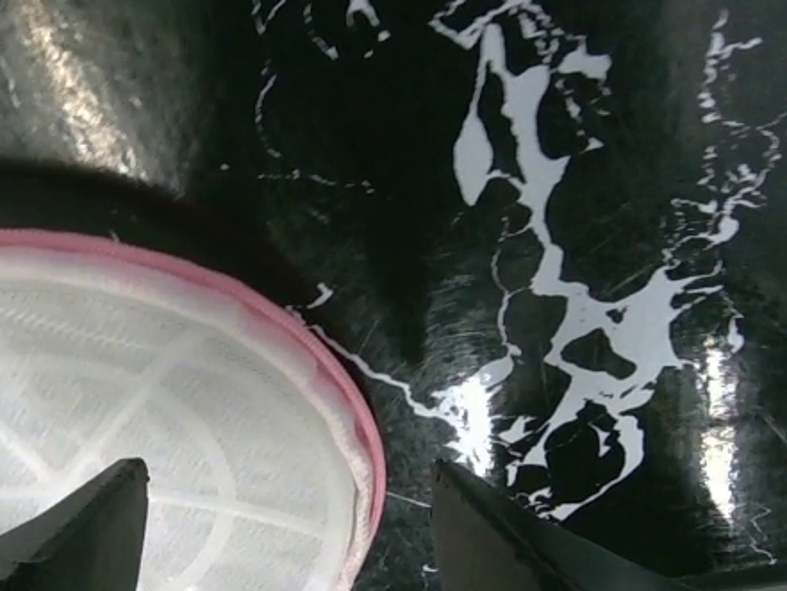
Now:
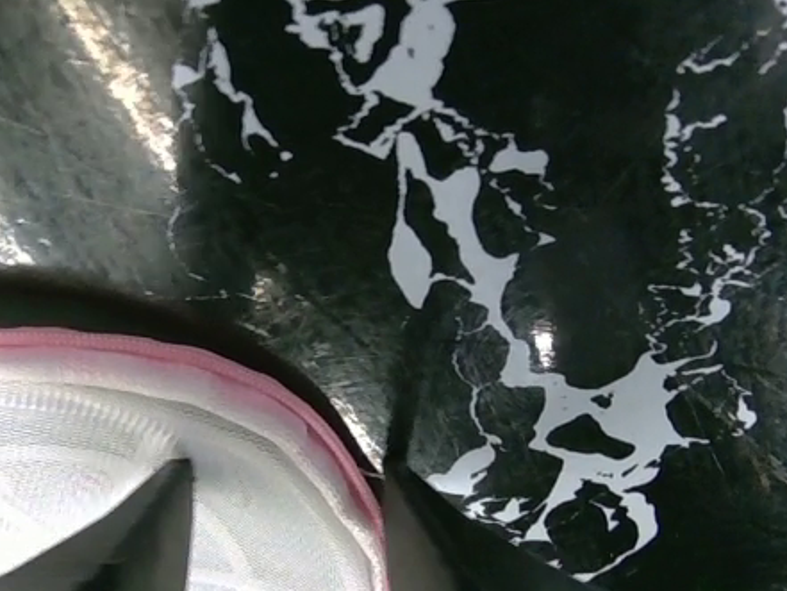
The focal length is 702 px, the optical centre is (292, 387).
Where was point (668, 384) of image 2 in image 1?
[674, 302]
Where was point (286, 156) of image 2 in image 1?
[383, 36]
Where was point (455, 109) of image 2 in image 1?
[541, 7]
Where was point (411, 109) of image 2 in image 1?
[502, 2]
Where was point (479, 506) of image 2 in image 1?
[489, 423]
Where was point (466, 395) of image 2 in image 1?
[497, 301]
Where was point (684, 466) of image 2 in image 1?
[675, 390]
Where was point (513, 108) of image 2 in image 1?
[589, 11]
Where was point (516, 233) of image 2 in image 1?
[570, 135]
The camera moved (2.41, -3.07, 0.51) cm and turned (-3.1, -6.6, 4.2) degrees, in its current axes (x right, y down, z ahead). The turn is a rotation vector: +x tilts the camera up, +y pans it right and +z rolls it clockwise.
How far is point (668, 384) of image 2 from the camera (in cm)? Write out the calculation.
In image 1: (674, 302)
Lens distortion: small
Corrected for the turn = (674, 302) rotated by (3.1, 6.6, -4.2) degrees = (781, 222)
Parallax in y = 222 − 384 = -162 px
Pixels from centre = 222 − 387 = -165 px
Depth = (focal length × move down − pixels from centre × move ahead) / parallax = (702 × (-3.07) − (-165) × 0.51) / (-162) = (-2155.14 − (-84.15)) / (-162) = -2070.99 / (-162) = 12.8 cm
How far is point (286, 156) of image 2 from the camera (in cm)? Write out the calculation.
In image 1: (383, 36)
Lens distortion: small
Corrected for the turn = (383, 36) rotated by (3.1, 6.6, -4.2) degrees = (442, -30)
Parallax in y = -30 − 156 = -186 px
Pixels from centre = -30 − 387 = -417 px
Depth = (focal length × move down − pixels from centre × move ahead) / parallax = (702 × (-3.07) − (-417) × 0.51) / (-186) = (-2155.14 − (-212.67)) / (-186) = -1942.47 / (-186) = 10.4 cm
